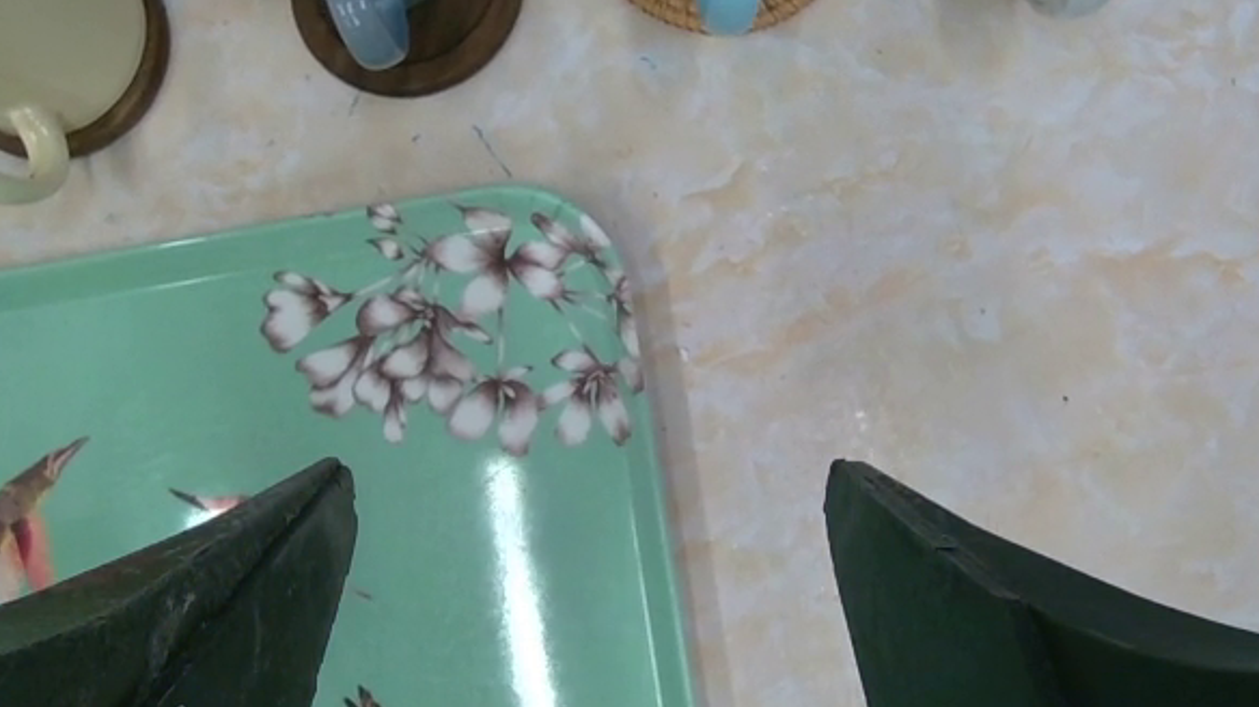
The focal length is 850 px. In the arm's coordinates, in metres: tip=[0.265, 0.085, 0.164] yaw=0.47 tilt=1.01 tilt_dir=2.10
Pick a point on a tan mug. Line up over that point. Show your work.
Tan mug: at (33, 7)
Going straight down, the gripper lands at: (639, 483)
Gap right in the picture ~ -0.191 m
Gap up in the picture ~ 0.150 m
Picture right, in the arm's axes = (cos(yaw), sin(yaw)) = (cos(0.47), sin(0.47)) = (0.892, 0.453)
Picture up, in the arm's axes = (-sin(yaw), cos(yaw)) = (-0.453, 0.892)
Move = gap right * picture right + gap up * picture up = -0.191 * (0.892, 0.453) + 0.150 * (-0.453, 0.892) = (-0.238, 0.047) m
Target = tip + move = (0.265, 0.085) + (-0.238, 0.047) = (0.027, 0.132) m
Length of the move = sqrt((-0.238)**2 + 0.047**2) = 0.243 m
Lined up before moving (within 0.02 m)? 0.243 >= 0.02, so no
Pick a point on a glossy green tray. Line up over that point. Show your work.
Glossy green tray: at (445, 341)
Going straight down, the gripper lands at: (639, 483)
Gap right in the picture ~ -0.070 m
Gap up in the picture ~ 0.050 m
Picture right, in the arm's axes = (cos(yaw), sin(yaw)) = (cos(0.47), sin(0.47)) = (0.892, 0.453)
Picture up, in the arm's axes = (-sin(yaw), cos(yaw)) = (-0.453, 0.892)
Move = gap right * picture right + gap up * picture up = -0.070 * (0.892, 0.453) + 0.050 * (-0.453, 0.892) = (-0.085, 0.013) m
Target = tip + move = (0.265, 0.085) + (-0.085, 0.013) = (0.180, 0.098) m
Length of the move = sqrt((-0.085)**2 + 0.013**2) = 0.086 m
Lined up before moving (within 0.02 m)? 0.086 >= 0.02, so no
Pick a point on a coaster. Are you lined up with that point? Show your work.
Coaster: at (464, 22)
Going straight down, the gripper lands at: (639, 483)
Gap right in the picture ~ -0.064 m
Gap up in the picture ~ 0.168 m
Picture right, in the arm's axes = (cos(yaw), sin(yaw)) = (cos(0.47), sin(0.47)) = (0.892, 0.453)
Picture up, in the arm's axes = (-sin(yaw), cos(yaw)) = (-0.453, 0.892)
Move = gap right * picture right + gap up * picture up = -0.064 * (0.892, 0.453) + 0.168 * (-0.453, 0.892) = (-0.133, 0.121) m
Target = tip + move = (0.265, 0.085) + (-0.133, 0.121) = (0.132, 0.206) m
Length of the move = sqrt((-0.133)**2 + 0.121**2) = 0.180 m
Lined up (within 0.02 m)? 0.180 >= 0.02, so no
